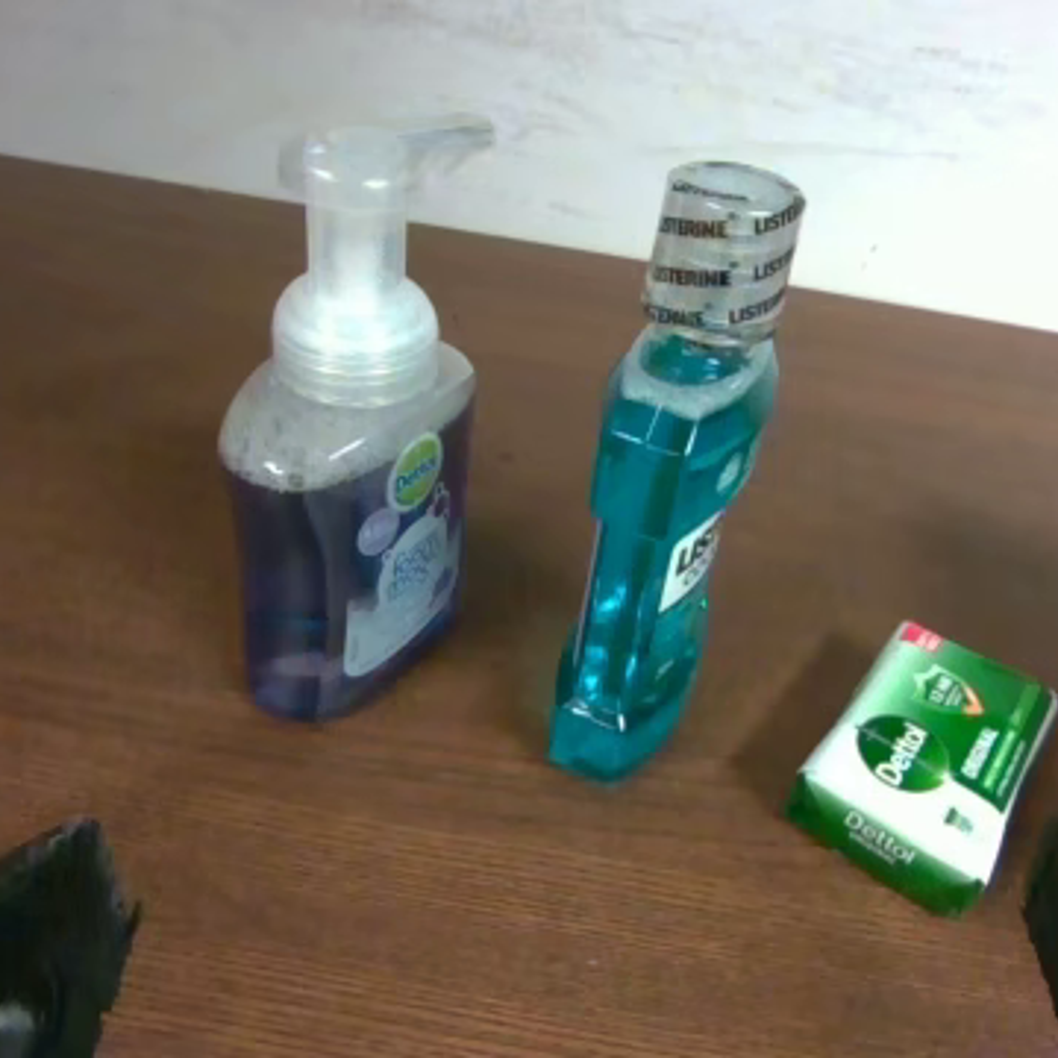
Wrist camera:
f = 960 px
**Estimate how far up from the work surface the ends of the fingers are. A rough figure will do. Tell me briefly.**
The tips are 16 centimetres up.

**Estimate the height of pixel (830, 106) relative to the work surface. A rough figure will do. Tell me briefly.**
It's 11 centimetres up.

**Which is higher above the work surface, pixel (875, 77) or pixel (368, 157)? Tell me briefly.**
Pixel (368, 157) is higher.

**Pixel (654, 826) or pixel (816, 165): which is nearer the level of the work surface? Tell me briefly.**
It's pixel (654, 826).

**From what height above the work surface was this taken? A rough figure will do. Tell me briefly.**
The camera is at 24 centimetres.

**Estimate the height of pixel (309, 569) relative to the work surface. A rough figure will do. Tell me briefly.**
Its height is 7 centimetres.

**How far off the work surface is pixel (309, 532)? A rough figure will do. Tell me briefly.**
Its height is 8 centimetres.

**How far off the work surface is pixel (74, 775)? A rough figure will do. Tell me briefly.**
Its height is 0 centimetres.

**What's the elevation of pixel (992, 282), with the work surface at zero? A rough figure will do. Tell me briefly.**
Its height is 2 centimetres.

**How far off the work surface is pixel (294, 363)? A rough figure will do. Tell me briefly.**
Its height is 12 centimetres.

